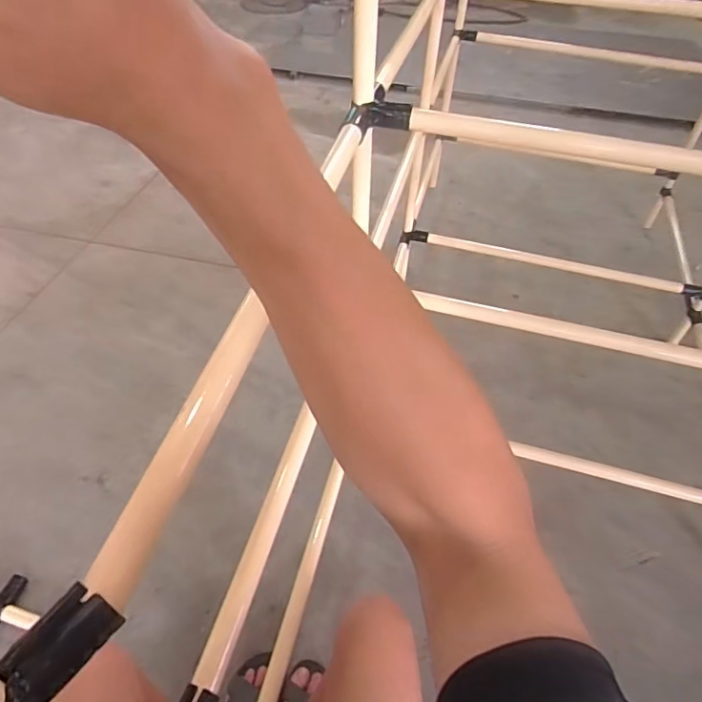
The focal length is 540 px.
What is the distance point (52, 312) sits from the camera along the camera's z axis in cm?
158.5

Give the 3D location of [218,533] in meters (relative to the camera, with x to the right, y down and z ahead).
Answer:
(-0.296, 0.409, 1.204)

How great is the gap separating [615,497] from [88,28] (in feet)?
4.374

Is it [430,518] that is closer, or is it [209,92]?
[209,92]

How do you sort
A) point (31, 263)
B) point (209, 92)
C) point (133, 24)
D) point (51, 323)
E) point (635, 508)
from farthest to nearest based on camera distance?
point (31, 263) → point (51, 323) → point (635, 508) → point (209, 92) → point (133, 24)

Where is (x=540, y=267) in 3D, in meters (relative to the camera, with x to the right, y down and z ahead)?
(0.586, -0.258, 1.662)

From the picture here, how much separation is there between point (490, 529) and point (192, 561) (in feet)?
3.519

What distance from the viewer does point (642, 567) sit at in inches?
47.93

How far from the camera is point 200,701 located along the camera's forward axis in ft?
1.654

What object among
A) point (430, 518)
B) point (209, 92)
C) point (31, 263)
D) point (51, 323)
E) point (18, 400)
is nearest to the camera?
point (209, 92)

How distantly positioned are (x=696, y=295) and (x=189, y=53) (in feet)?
5.264

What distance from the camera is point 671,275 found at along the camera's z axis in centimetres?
161.5

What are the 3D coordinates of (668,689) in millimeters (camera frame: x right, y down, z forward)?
(572, 610, 969)

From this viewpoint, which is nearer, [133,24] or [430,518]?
[133,24]

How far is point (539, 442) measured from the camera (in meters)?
1.444

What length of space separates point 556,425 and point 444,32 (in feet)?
4.029

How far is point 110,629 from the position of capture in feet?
0.943

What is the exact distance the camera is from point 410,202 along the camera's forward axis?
1.496m

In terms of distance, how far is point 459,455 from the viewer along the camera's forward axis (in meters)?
0.238

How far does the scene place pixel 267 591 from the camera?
3.674ft

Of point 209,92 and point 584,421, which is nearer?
point 209,92

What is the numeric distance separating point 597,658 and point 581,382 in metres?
1.325

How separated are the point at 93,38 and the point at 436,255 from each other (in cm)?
162.3
